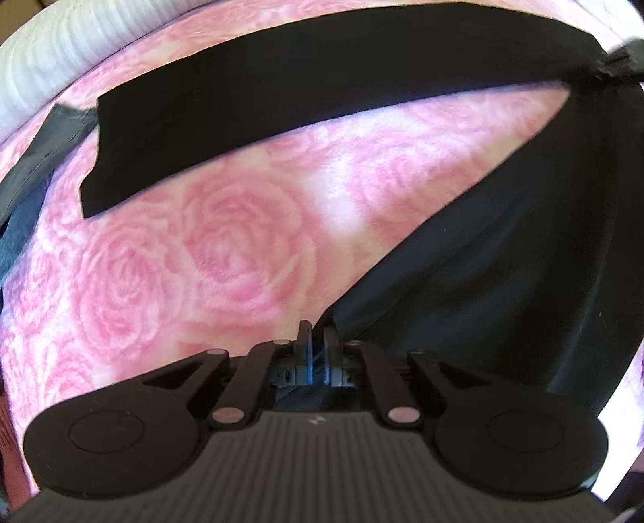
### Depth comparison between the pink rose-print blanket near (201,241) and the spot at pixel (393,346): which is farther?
pink rose-print blanket near (201,241)

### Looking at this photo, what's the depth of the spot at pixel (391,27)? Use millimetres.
258

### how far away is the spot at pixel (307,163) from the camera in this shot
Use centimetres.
20.9

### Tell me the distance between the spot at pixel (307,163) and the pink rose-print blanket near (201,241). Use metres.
0.094

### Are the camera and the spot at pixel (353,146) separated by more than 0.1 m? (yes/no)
yes

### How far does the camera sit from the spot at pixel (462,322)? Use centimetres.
15.9

